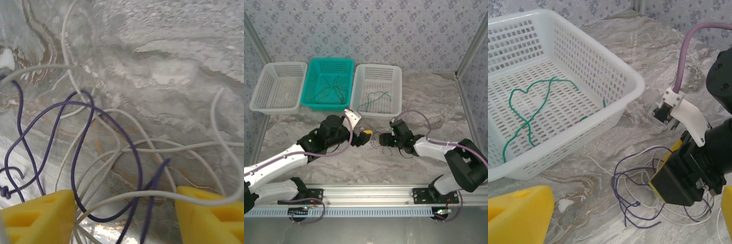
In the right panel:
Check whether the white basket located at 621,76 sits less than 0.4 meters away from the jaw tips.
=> yes
